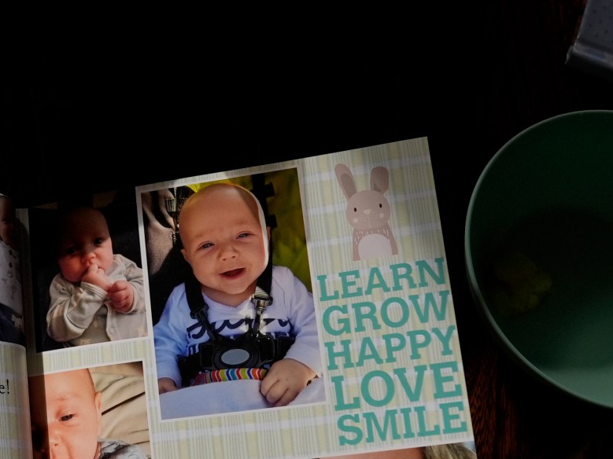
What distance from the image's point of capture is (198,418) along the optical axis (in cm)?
67

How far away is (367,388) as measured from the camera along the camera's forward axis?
2.23 ft

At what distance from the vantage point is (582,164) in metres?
0.72

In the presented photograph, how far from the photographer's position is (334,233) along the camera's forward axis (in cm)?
70

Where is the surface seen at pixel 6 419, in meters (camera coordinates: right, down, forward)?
(-0.17, 0.11, 0.64)

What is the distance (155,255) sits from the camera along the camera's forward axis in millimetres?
688

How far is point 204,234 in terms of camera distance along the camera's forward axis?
0.69 metres

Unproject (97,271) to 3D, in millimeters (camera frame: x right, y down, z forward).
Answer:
(-128, 26, 682)

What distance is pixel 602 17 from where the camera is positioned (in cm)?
78

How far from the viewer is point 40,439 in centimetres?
66

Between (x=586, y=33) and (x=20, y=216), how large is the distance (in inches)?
15.0

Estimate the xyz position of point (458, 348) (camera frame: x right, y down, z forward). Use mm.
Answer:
(84, 69, 692)

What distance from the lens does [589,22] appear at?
772 mm
